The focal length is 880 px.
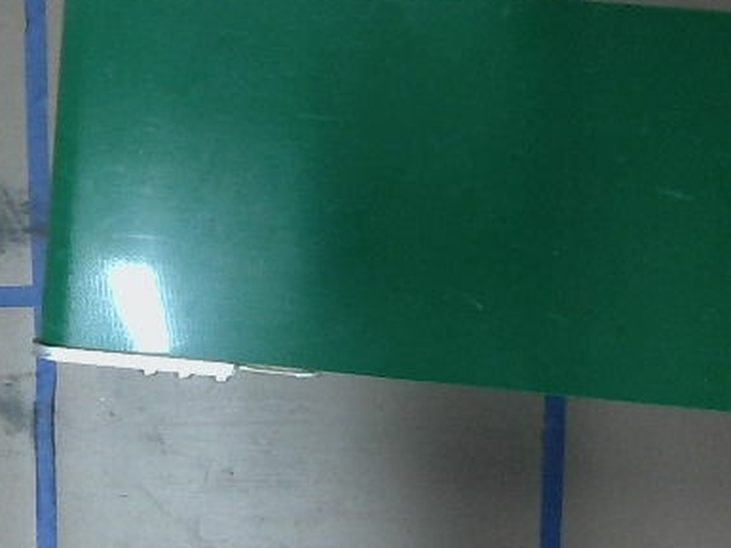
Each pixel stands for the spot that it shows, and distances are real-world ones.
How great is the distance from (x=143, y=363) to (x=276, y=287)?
60mm

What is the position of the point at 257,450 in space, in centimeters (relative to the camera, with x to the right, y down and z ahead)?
(-5.2, 8.5, 41.9)

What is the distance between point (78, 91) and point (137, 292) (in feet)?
0.267

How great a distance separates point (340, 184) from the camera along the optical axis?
33.9cm

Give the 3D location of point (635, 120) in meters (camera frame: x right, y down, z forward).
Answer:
(0.102, -0.059, 0.344)

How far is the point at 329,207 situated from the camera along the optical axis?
1.113 ft

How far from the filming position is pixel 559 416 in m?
0.424

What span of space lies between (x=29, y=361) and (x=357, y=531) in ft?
0.584

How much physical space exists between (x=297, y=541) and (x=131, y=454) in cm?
9.0

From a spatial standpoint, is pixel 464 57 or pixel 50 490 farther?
pixel 50 490

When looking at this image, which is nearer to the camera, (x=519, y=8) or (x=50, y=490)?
(x=519, y=8)

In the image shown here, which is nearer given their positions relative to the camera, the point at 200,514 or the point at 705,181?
the point at 705,181

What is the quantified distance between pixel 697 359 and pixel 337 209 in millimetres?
150

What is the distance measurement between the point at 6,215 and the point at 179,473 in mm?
148

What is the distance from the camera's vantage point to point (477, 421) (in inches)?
16.64

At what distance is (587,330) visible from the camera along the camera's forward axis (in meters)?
0.347

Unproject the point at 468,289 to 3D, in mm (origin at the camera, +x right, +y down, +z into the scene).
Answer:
(39, 6, 344)

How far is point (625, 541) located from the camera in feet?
1.419

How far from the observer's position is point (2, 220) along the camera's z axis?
15.84 inches

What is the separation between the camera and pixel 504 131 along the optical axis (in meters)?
0.341

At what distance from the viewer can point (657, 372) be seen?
349 mm
